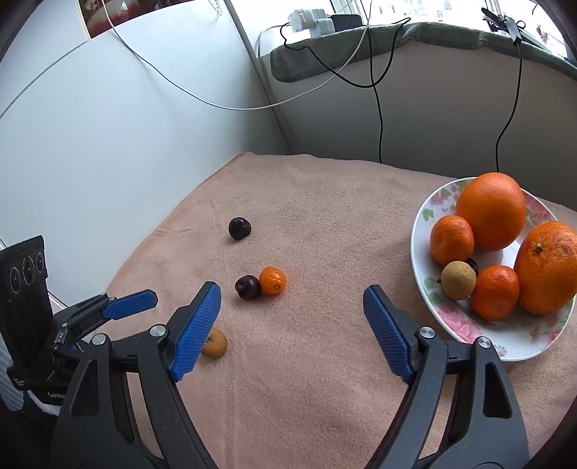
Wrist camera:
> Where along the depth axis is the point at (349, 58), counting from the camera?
26.4 cm
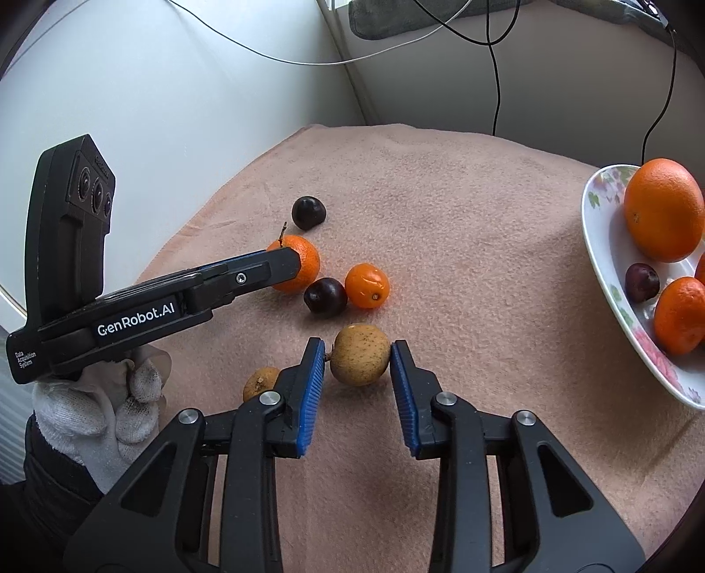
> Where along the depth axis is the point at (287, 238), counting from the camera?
17.0 cm
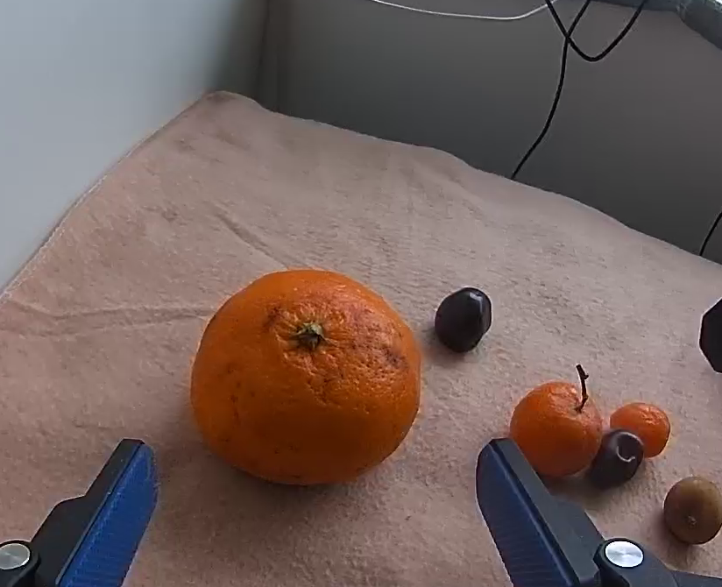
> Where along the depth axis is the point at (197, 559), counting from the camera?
13.9 cm
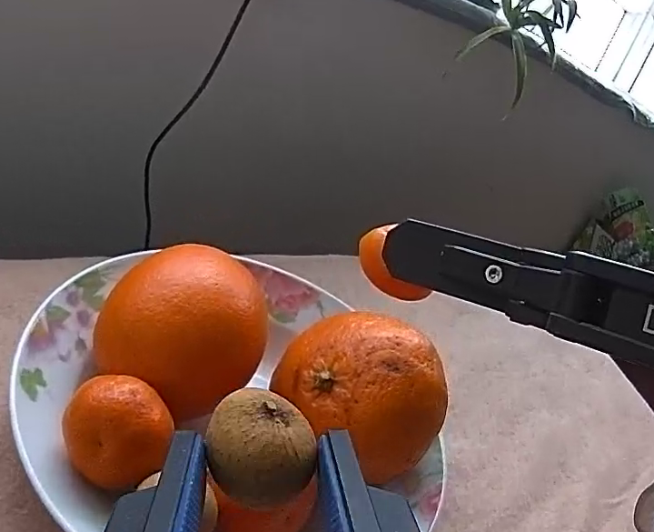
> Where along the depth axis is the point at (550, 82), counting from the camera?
58.7 cm
